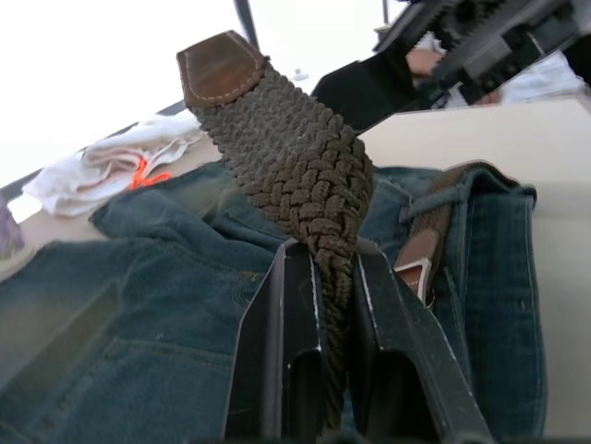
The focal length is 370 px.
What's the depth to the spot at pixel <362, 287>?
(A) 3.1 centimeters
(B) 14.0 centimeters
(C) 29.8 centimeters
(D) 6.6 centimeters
D

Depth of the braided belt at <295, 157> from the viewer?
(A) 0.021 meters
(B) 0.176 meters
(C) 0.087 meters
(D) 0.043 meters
C

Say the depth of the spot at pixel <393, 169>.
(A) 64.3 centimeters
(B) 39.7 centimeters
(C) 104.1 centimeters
B

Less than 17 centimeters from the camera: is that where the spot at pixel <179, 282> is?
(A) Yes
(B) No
B

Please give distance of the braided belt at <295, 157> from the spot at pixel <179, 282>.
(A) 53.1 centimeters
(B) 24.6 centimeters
B

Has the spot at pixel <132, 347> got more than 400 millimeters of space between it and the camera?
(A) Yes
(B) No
B

